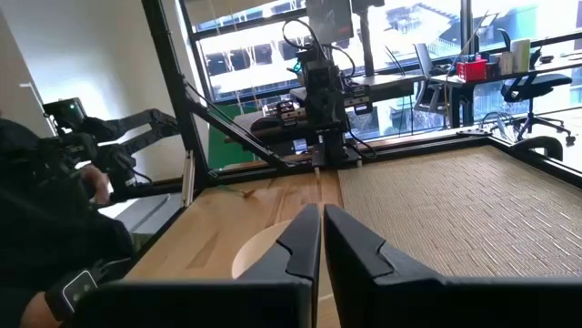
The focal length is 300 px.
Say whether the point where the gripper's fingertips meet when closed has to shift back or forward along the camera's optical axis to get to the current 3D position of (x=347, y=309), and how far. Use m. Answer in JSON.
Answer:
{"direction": "back", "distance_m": 0.033}

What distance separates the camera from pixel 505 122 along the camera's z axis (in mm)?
2991

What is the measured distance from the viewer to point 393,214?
493mm

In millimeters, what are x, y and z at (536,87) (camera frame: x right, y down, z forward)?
(2196, -707, 2666)

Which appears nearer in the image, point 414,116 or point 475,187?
point 475,187

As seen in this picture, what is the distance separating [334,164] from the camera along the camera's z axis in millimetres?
735

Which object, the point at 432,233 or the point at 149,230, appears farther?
the point at 149,230

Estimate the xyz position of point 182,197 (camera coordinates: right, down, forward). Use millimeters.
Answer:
(-277, 77, 723)

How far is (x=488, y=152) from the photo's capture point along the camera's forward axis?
2.169 ft

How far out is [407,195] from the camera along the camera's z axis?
54.5cm

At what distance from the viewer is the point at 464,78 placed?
2077 millimetres

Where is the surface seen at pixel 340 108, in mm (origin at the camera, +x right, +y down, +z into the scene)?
(86, -109, 570)

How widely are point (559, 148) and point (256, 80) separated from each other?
123.53 inches

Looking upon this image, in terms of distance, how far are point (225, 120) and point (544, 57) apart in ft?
8.692

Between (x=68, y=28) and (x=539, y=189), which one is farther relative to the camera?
(x=68, y=28)

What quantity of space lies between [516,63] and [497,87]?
3.466 feet

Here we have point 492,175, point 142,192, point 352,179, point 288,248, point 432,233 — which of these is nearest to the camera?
point 288,248

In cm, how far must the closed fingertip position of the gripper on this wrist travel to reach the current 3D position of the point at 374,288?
5.2

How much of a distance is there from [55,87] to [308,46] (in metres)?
2.599

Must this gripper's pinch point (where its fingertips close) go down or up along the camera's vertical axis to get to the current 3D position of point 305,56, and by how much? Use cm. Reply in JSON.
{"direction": "up", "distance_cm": 24.4}

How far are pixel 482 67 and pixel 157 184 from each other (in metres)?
2.137

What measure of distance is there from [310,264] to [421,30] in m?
3.668

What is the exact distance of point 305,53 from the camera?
61.3cm

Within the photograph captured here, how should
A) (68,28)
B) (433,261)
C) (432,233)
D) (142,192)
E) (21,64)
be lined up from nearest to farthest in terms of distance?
(433,261) < (432,233) < (142,192) < (21,64) < (68,28)

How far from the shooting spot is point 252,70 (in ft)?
11.073

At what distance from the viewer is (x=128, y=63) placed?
2889 mm

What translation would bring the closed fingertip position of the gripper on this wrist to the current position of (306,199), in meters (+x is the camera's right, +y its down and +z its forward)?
(0.013, 0.051, 0.507)
